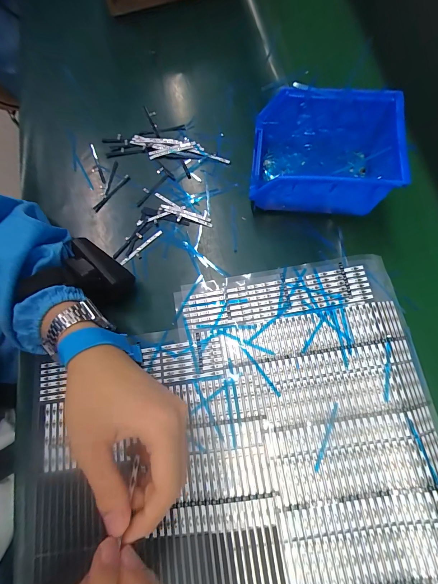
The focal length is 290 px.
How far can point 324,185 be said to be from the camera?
0.277m

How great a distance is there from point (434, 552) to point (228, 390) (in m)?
0.207

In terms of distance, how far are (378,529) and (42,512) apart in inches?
11.74

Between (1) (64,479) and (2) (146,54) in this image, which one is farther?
(2) (146,54)

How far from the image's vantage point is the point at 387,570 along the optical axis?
23.5 cm

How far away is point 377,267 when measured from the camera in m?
0.314

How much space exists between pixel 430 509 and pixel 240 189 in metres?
0.356

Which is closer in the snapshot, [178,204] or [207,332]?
[207,332]

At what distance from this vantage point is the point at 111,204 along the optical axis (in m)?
0.350

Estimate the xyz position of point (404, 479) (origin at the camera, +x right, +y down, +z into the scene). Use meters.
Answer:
(0.160, 0.162, 0.249)

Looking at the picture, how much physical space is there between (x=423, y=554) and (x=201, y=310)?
0.911 ft

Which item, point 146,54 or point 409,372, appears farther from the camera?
point 146,54

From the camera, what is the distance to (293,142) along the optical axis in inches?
12.93

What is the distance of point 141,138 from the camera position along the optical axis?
0.373m

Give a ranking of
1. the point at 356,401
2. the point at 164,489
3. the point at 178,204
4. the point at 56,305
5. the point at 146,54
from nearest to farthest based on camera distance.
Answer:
the point at 164,489
the point at 56,305
the point at 356,401
the point at 178,204
the point at 146,54

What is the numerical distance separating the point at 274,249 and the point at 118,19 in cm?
47.9

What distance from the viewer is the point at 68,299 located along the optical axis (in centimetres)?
25.6

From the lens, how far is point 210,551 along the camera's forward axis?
9.77 inches

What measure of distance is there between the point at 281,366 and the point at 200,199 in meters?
0.211

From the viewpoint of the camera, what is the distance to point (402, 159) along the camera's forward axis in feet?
0.854

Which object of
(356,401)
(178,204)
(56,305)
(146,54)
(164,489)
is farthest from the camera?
(146,54)

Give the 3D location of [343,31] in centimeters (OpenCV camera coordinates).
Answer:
(36.2, -76.0, 83.8)

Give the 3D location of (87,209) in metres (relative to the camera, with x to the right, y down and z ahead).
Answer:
(-0.160, -0.101, 0.350)
